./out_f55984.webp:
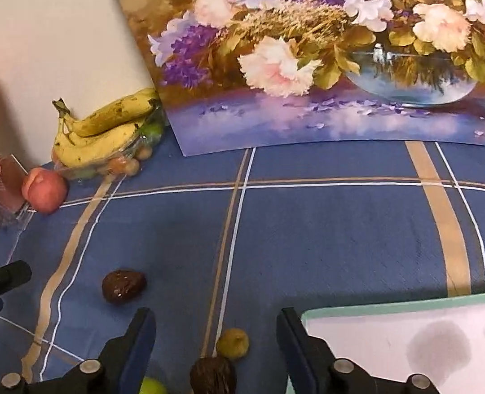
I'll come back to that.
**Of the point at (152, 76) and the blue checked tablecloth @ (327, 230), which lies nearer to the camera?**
blue checked tablecloth @ (327, 230)

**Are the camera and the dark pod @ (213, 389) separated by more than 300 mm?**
No.

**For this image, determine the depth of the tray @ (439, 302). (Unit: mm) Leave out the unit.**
149

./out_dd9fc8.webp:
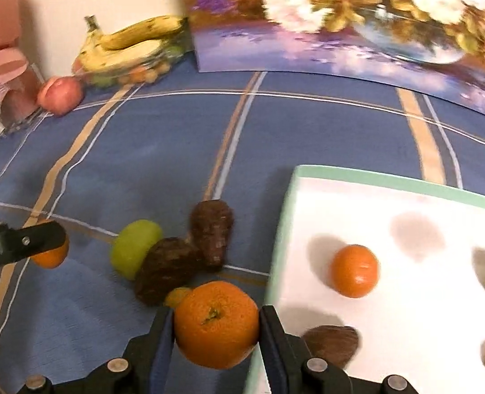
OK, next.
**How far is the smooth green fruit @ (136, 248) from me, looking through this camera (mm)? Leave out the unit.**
193

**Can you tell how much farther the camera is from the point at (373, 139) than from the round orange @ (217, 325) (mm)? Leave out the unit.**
166

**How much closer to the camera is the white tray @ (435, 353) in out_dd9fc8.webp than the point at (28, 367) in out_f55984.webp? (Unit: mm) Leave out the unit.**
70

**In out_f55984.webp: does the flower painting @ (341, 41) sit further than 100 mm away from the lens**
Yes.

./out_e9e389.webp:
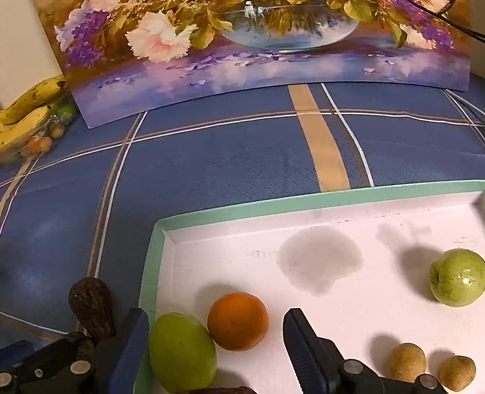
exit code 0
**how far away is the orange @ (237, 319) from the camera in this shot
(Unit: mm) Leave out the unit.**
140

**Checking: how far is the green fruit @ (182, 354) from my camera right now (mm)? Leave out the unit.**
126

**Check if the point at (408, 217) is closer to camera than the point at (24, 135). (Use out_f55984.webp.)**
Yes.

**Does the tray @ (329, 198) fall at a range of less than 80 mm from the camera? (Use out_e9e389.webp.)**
No.

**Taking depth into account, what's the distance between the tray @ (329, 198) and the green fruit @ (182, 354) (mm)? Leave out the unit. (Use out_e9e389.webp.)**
138

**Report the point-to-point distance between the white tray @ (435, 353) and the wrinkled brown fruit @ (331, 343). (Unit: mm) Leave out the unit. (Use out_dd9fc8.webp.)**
95

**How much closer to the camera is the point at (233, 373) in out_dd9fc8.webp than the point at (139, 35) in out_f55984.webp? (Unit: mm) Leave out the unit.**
123

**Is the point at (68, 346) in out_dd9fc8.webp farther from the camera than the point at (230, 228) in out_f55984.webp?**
No.

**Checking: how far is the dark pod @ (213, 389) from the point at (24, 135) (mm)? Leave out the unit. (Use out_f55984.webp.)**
657

